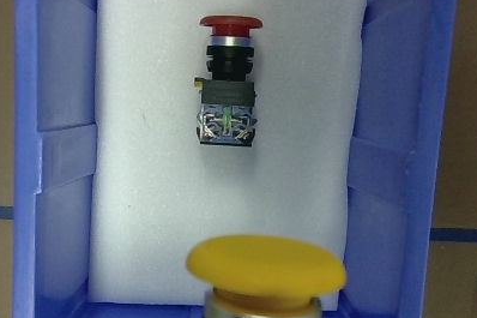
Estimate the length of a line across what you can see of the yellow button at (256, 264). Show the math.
Actual span ≈ 4.2 cm
Endpoints: (188, 257), (345, 275)
Apparent span = √((345 − 188)² + (275 − 257)²) = 158 px
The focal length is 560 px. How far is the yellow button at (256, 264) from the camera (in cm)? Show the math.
Distance = focal length × actual span / apparent span = 560 × 4.2 / 158 = 14.9 cm
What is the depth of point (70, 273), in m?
0.34
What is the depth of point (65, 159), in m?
0.30
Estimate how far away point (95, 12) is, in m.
0.36
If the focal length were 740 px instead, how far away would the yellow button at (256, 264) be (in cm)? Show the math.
Distance = focal length × actual span / apparent span = 740 × 4.2 / 158 = 19.7 cm
